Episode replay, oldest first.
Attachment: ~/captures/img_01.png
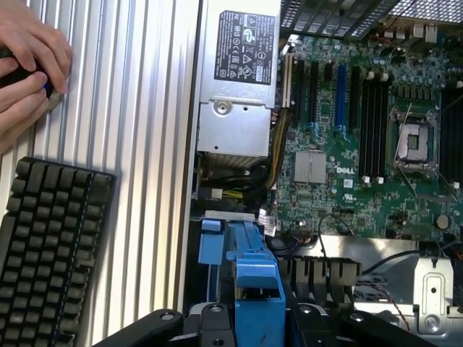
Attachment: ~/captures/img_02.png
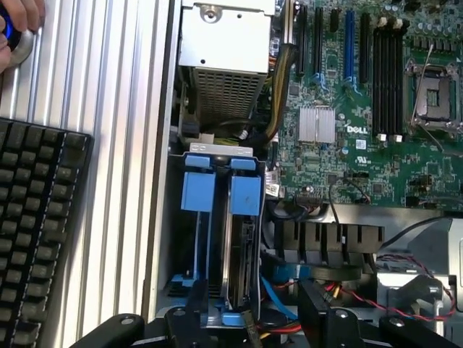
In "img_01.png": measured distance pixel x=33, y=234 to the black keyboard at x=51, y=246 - 0.026m
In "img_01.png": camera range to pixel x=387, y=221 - 0.402m
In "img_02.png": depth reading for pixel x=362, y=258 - 0.260m
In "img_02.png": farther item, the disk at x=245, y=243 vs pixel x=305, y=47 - pixel x=305, y=47
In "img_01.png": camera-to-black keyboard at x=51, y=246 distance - 0.353m
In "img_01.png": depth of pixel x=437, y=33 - 0.402m
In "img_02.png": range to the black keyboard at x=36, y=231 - 0.305m
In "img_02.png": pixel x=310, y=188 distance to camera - 0.336m
